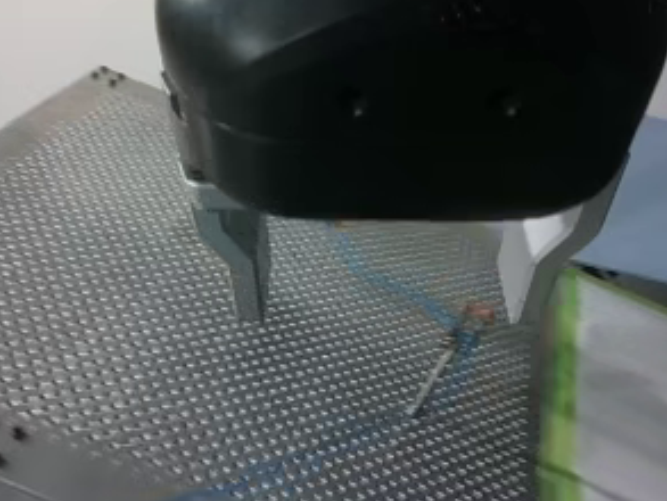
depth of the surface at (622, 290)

about 44.7 inches

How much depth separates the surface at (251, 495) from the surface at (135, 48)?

about 38.9 inches

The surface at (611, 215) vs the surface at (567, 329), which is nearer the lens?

the surface at (567, 329)

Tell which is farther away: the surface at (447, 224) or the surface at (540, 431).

the surface at (447, 224)

